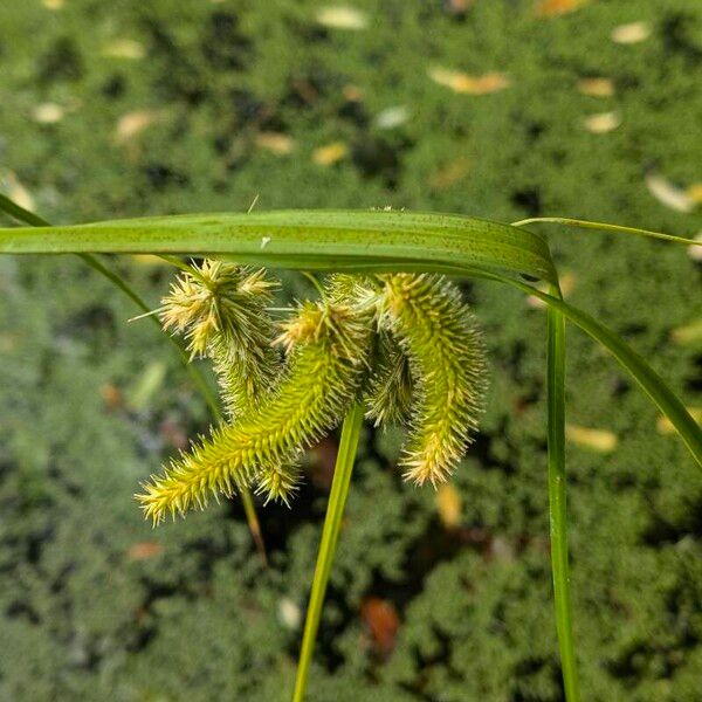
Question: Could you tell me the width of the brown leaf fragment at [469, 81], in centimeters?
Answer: 0.9cm.

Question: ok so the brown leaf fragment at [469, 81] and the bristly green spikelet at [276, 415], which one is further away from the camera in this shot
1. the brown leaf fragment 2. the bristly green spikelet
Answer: 1.

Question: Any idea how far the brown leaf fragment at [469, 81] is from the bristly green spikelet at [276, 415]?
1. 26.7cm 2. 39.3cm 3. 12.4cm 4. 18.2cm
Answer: 2.

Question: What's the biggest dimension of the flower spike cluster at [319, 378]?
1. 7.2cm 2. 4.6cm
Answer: 1.

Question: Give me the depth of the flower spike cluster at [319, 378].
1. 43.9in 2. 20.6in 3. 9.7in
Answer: 3.

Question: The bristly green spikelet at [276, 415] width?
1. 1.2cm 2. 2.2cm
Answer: 1.

